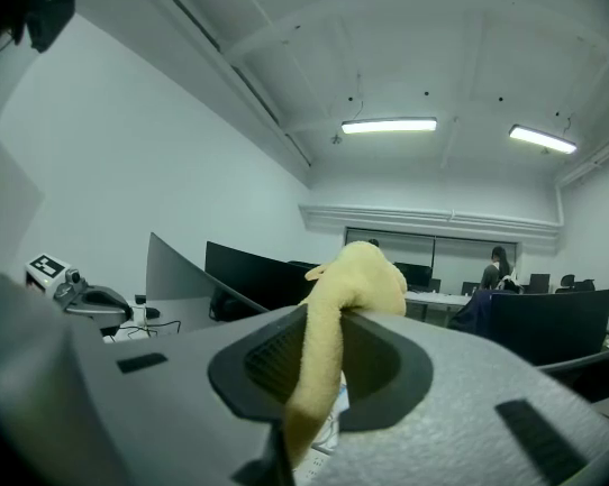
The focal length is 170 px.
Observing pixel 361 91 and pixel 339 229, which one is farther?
pixel 339 229

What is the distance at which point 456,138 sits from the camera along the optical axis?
1.75m

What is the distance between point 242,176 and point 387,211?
2.31 meters

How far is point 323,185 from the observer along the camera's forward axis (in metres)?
3.55

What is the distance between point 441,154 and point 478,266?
2217mm

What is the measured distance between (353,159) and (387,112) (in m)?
1.33

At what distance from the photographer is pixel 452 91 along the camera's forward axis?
113.6 centimetres

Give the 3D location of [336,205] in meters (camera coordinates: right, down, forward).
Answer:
(0.586, -0.681, 3.007)

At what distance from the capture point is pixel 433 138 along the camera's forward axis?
1976 millimetres

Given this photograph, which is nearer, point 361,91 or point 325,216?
point 361,91

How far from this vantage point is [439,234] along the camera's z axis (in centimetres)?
261.9

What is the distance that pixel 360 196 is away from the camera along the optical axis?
313.1cm

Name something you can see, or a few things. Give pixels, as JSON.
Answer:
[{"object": "cloth", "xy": [324, 341]}]

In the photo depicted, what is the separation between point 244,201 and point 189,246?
91.4 centimetres

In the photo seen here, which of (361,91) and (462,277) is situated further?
(462,277)

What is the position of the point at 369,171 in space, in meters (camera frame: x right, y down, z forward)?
(1.293, -1.443, 3.047)

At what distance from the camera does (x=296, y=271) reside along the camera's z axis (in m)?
0.46

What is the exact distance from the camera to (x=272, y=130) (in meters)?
2.63
